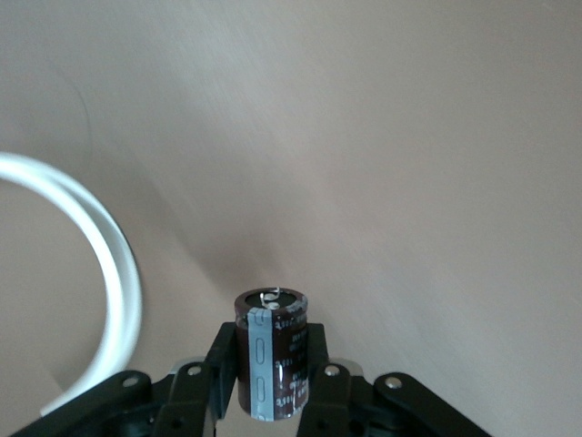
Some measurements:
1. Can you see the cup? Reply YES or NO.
NO.
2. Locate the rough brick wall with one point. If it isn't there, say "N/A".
N/A
